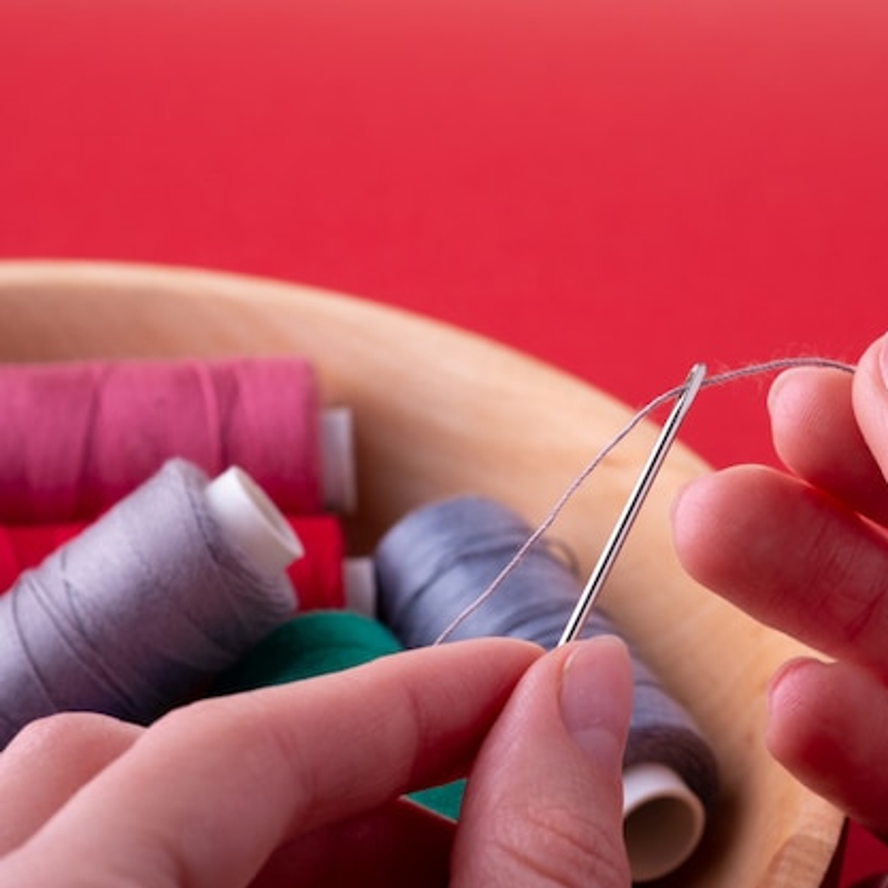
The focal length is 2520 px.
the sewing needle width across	2 millimetres
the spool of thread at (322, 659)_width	23 millimetres
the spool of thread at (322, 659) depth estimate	372 millimetres
